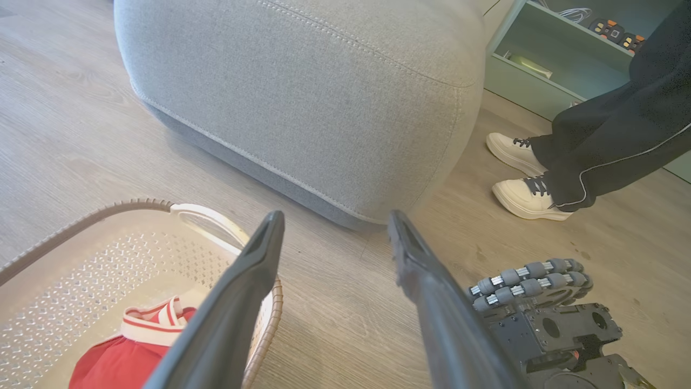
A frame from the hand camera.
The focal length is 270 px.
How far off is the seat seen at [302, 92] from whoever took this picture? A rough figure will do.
330 mm
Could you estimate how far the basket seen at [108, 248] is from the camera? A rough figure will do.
290 mm
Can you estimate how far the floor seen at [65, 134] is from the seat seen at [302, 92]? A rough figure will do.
523 mm
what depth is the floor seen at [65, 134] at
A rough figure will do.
494 mm
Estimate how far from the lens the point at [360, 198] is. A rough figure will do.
394 mm
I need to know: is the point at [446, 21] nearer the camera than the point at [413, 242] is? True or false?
False
